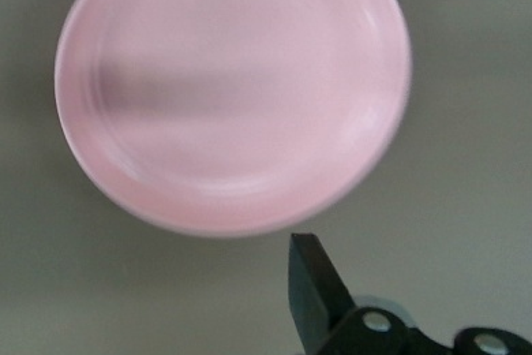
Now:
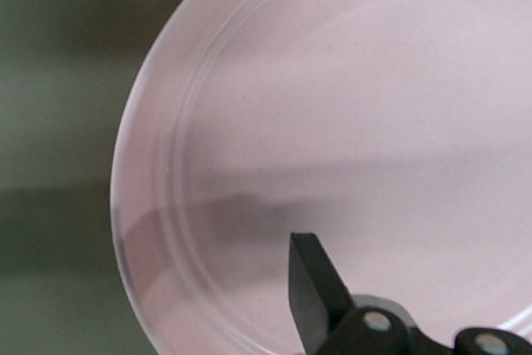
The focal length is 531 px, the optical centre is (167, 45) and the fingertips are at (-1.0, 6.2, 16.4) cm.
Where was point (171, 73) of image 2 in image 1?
[100, 1]
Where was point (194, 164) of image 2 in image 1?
[109, 50]
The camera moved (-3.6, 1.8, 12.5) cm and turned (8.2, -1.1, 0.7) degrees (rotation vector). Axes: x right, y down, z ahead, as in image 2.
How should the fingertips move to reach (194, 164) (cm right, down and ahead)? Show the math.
In image 1: (109, 50)
Lens distortion: small
Corrected for the turn = (109, 50) rotated by (-8.2, 1.1, -0.7) degrees = (119, 127)
Parallax in x = 119 - 194 = -75 px
Pixels from centre = 119 - 167 = -48 px
Depth = (focal length * move right - pixels from centre * move ahead) / parallax = (531 * (-3.6) - (-48) * 12.5) / (-75) = (-1911.6 - (-600)) / (-75) = -1311.6 / (-75) = 17.5 cm
Right of the camera = (x - centre x) * depth / focal length = (194 - 167) * 17.5 / 531 = 0.9 cm
Down from the camera = (y - centre y) * depth / focal length = (164 - 45) * 17.5 / 531 = 3.9 cm
Offset = (right, down, depth) - fingertips = (0.9, 3.9, 17.5) - (-1.0, 6.2, 16.4) = (1.9, -2.3, 1.1) cm
Would the fingertips close on that exact spot? no
